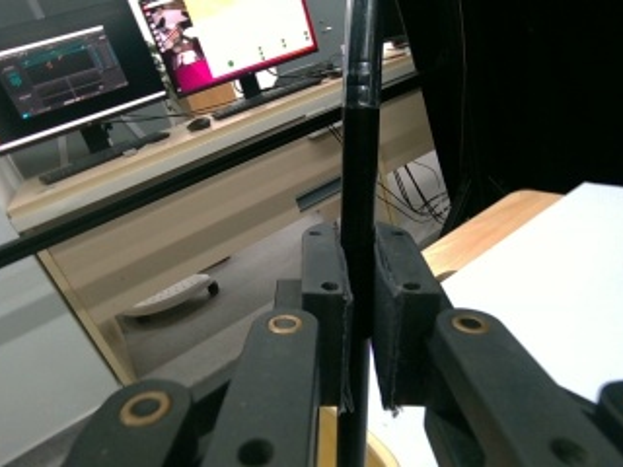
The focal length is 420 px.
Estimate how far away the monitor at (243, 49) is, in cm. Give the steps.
Physical size ~ 63.0 cm
Endpoints: (158, 49), (316, 49)
Size in pixels = 316 - 158 = 158 px
Depth = focal length * physical size / size in pixels = 420 * 63.0 / 158 = 167.5 cm
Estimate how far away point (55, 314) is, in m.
1.228
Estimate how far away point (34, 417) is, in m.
1.272
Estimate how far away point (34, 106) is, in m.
1.431
